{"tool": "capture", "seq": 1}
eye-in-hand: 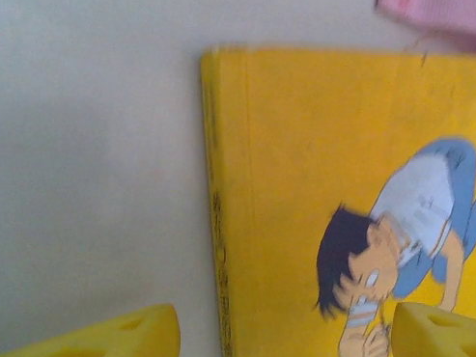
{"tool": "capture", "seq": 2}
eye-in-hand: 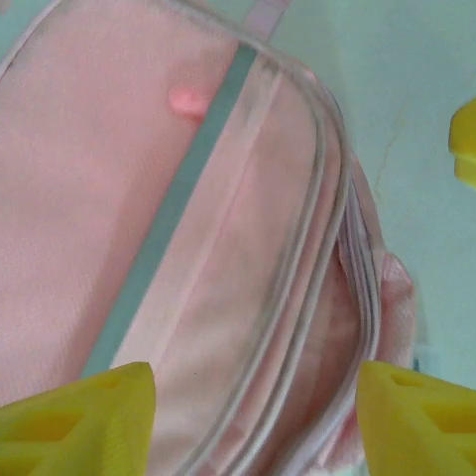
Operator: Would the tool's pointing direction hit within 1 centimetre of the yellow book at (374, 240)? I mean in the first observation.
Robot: no
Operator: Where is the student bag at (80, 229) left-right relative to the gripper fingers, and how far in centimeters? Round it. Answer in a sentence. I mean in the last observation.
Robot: The sideways correction needed to align the end effector with the student bag at (80, 229) is 7 centimetres left.
